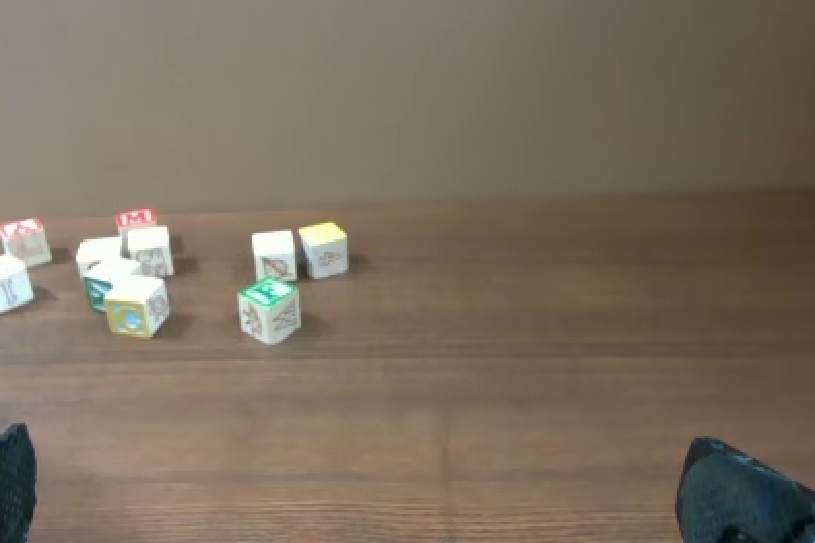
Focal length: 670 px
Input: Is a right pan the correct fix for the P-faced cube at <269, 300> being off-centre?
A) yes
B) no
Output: B
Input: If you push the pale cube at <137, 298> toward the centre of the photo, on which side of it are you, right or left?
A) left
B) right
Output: A
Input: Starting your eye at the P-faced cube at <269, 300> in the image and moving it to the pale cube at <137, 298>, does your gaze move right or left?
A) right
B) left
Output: B
